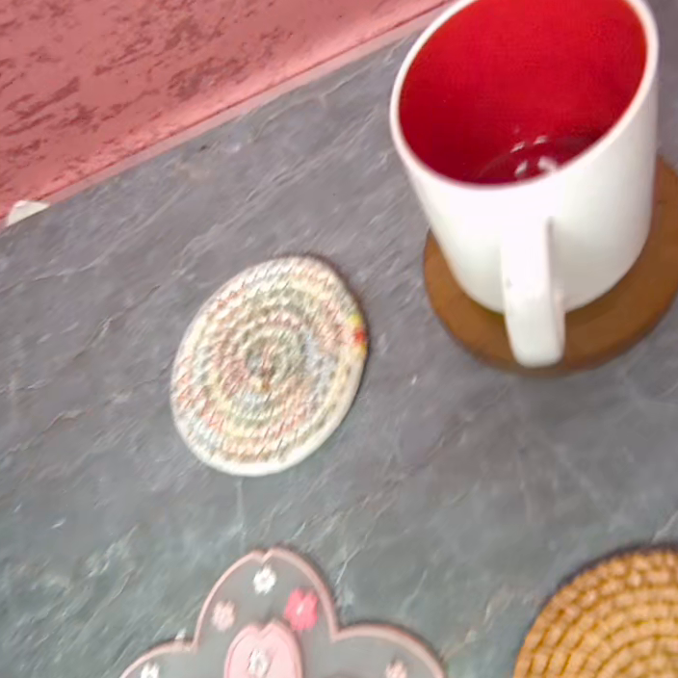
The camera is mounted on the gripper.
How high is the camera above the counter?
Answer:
approx. 25.2 cm
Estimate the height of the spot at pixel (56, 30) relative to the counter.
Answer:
approx. 7.2 cm
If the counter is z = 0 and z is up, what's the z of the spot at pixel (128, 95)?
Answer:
approx. 2.1 cm
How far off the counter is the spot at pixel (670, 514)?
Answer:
approx. 0.0 cm
